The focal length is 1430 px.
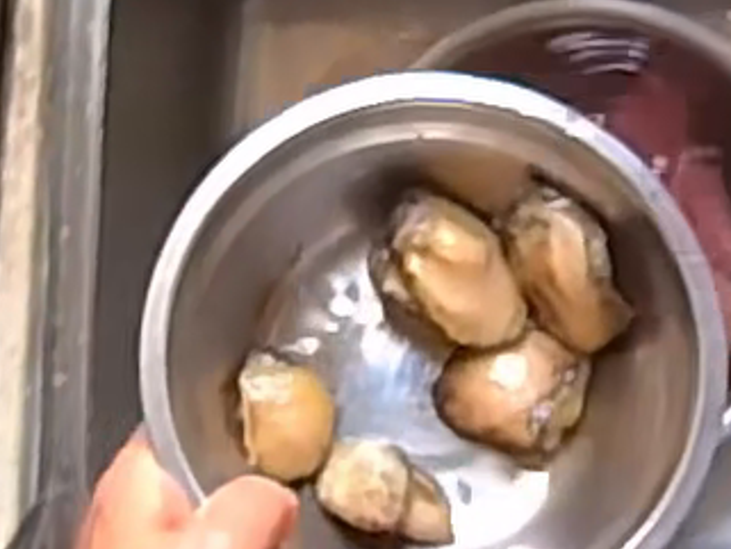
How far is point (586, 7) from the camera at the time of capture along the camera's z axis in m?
0.704

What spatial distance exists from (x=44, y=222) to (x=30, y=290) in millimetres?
29

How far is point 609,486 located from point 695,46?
29.3cm

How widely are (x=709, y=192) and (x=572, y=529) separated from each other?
28.4 centimetres

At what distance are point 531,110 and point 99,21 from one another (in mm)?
239

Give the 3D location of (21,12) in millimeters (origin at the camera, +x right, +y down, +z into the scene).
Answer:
(-143, -109, 587)

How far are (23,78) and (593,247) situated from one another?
0.258 meters

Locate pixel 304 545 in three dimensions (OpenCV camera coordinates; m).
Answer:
(-0.020, 0.088, 0.464)

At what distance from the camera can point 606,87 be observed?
0.722 metres

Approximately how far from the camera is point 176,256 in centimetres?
45.4

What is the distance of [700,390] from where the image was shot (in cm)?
44.0

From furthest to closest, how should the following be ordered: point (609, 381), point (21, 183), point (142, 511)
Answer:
point (21, 183), point (609, 381), point (142, 511)

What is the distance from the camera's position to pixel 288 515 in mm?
436

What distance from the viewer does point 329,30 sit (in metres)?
0.786

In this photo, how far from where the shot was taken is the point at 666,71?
705 mm

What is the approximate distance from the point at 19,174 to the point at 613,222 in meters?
0.253

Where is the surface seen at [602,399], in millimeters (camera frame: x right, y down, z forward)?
(79, 42, 485)

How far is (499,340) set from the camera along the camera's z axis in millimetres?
485

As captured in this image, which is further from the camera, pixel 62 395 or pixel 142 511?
pixel 62 395

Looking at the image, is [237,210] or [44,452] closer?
[237,210]

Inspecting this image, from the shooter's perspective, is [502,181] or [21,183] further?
[21,183]

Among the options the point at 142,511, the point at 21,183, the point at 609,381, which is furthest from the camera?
the point at 21,183

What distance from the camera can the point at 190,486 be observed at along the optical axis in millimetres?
432
